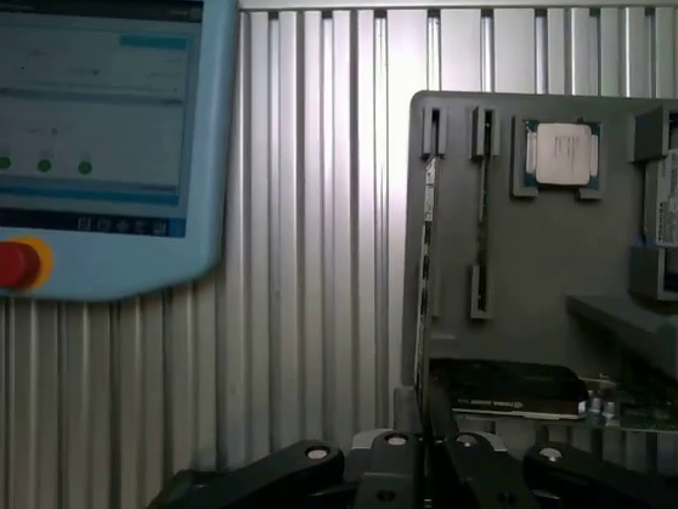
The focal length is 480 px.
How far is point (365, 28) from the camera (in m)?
0.36
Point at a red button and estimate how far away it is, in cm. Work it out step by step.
Position in the image: (17, 263)
Edge pixels: (18, 242), (18, 288)
Size in pixels = 288 - 242 = 46 px
Actual size ≈ 3.0 cm
Depth = focal length · actual size / size in pixels = 480 · 3.0 / 46 = 31.3 cm
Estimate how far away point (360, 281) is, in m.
0.35
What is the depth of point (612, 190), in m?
0.34
